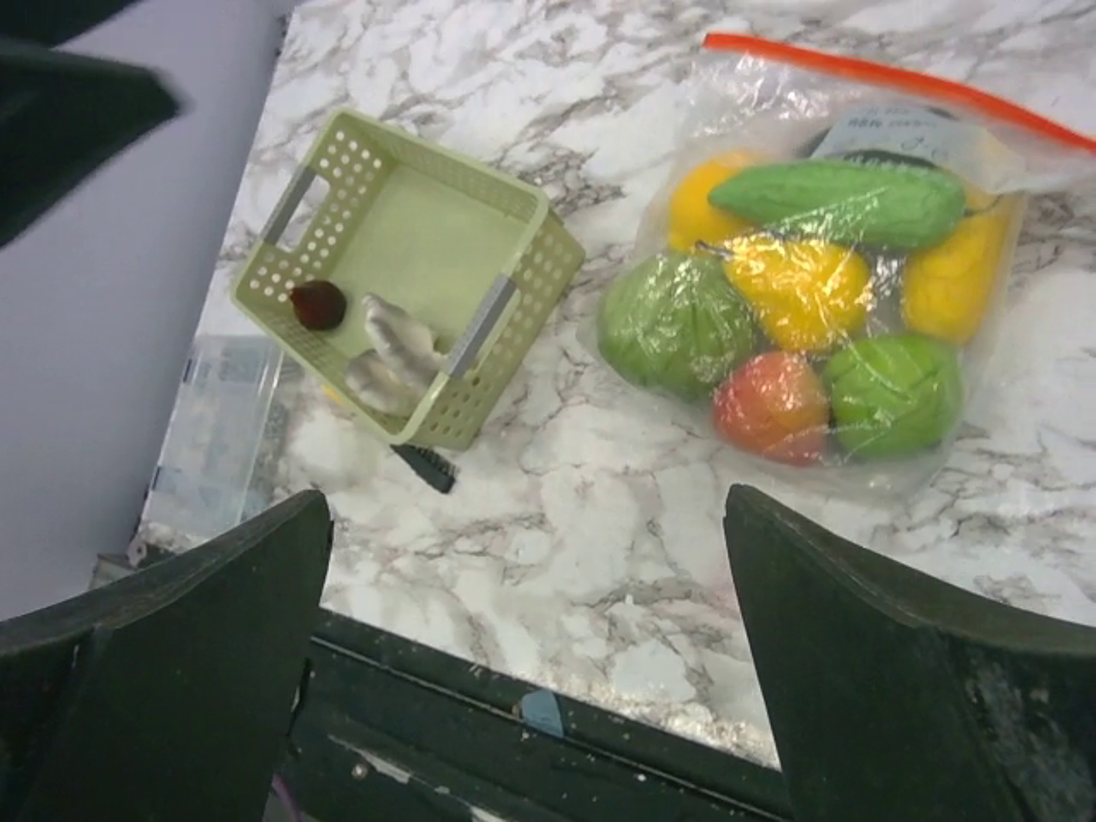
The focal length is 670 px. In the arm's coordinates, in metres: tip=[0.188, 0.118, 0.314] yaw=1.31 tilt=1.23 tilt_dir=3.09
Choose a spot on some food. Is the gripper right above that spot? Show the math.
Food: at (896, 386)
Where the gripper would land: (801, 578)
Error right in the picture ≈ 0.069 m
Error up in the picture ≈ 0.089 m
Picture right, in the arm's axes = (cos(yaw), sin(yaw)) = (cos(1.31), sin(1.31)) = (0.258, 0.966)
Picture up, in the arm's axes = (-sin(yaw), cos(yaw)) = (-0.966, 0.258)
Move = error right × picture right + error up × picture up = 0.069 × (0.258, 0.966) + 0.089 × (-0.966, 0.258) = (-0.068, 0.090) m
Goal = tip + move = (0.188, 0.118) + (-0.068, 0.090) = (0.120, 0.208) m
Distance to move = √((-0.068)² + 0.090²) = 0.113 m
Lined up (within 0.02 m)? 0.113 ≥ 0.02, so no
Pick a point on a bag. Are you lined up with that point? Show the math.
Bag: at (809, 291)
Where the gripper would land: (801, 578)
Error right in the picture ≈ 0.036 m
Error up in the picture ≈ 0.146 m
Picture right, in the arm's axes = (cos(yaw), sin(yaw)) = (cos(1.31), sin(1.31)) = (0.258, 0.966)
Picture up, in the arm's axes = (-sin(yaw), cos(yaw)) = (-0.966, 0.258)
Move = error right × picture right + error up × picture up = 0.036 × (0.258, 0.966) + 0.146 × (-0.966, 0.258) = (-0.132, 0.072) m
Goal = tip + move = (0.188, 0.118) + (-0.132, 0.072) = (0.056, 0.190) m
Distance to move = √((-0.132)² + 0.072²) = 0.150 m
Lined up (within 0.02 m)? 0.150 ≥ 0.02, so no
